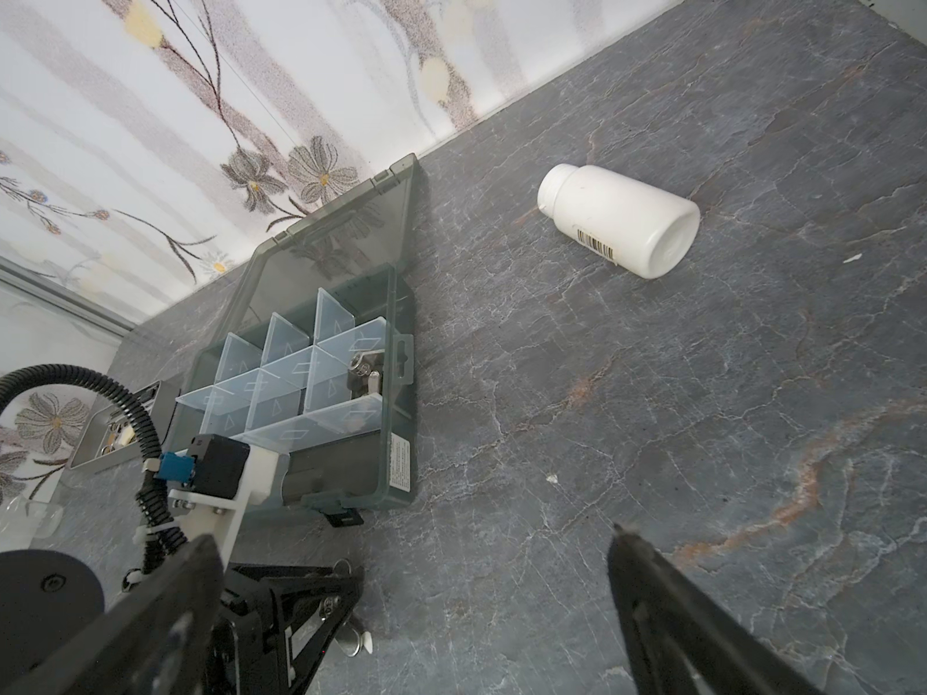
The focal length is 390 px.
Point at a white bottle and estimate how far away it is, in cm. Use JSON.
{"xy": [619, 219], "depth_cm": 25.4}
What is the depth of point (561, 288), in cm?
30.6
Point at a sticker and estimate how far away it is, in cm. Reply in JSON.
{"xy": [400, 463], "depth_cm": 28.5}
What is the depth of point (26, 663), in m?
0.123
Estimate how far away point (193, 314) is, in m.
0.672
